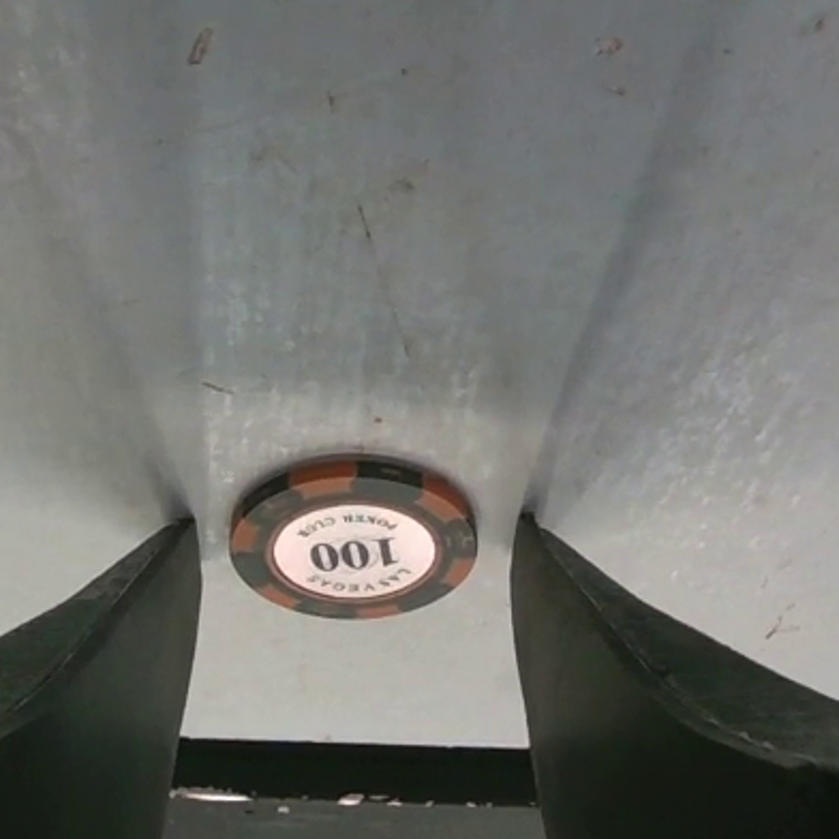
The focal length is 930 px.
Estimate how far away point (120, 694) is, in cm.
9.7
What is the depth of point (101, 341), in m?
0.118
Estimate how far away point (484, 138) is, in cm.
9.7
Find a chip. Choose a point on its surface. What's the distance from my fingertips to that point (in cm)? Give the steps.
Where the fingertips would meet: pixel (352, 550), depth ≈ 14.9 cm
Chip: pixel (352, 529), depth ≈ 14.4 cm
Ahead = object depth − fingertip depth = 14.4 − 14.9 = -0.5 cm
Right of the fingertips ≈ 0.0 cm
Down from the fingertips ≈ -0.4 cm
Distance = √(ahead² + right² + down²) = √((-0.5)² + 0.0² + (-0.4)²) = 0.6 cm
